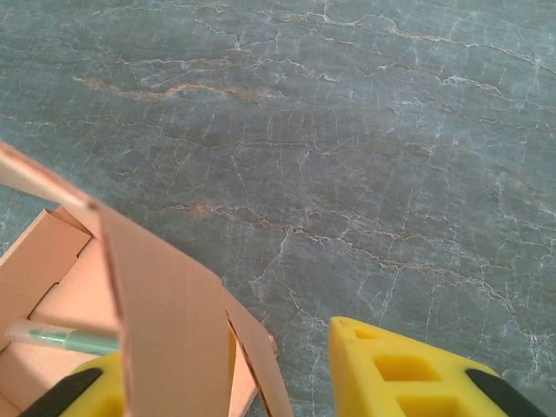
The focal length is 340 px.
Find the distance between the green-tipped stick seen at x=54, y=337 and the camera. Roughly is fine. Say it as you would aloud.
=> Eight inches
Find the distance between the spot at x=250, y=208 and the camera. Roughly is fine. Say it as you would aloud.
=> Nine inches
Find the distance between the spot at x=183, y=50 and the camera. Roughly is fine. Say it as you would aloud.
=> Twelve inches
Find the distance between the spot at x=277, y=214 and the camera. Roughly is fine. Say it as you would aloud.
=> Nine inches
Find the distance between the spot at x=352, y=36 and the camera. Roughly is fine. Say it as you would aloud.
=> Eleven inches
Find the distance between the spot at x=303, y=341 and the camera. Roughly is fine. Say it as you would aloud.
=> Eight inches
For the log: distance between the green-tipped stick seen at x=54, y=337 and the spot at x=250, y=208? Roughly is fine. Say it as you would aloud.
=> Five inches
